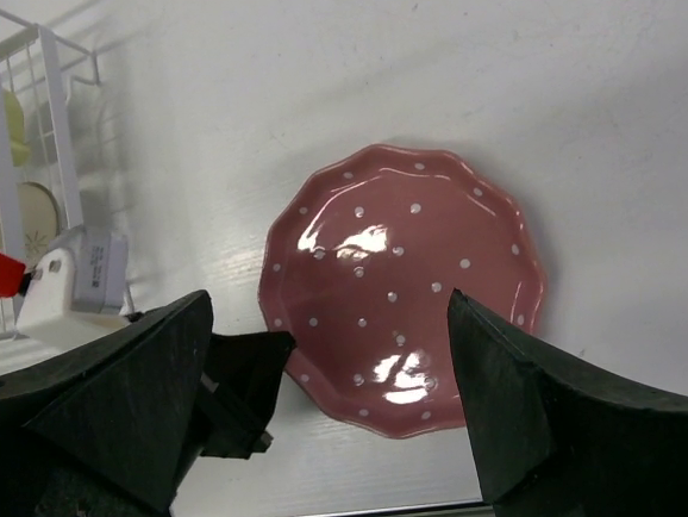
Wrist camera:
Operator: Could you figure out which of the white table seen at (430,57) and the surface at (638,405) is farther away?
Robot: the white table seen at (430,57)
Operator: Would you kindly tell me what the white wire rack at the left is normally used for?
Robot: It is normally used for holding things such as dishes.
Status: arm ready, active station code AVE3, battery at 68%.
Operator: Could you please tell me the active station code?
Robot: The active station code is AVE3.
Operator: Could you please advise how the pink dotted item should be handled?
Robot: Gently, by its rim
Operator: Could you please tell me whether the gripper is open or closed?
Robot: It is open
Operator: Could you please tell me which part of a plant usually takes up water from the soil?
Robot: The roots
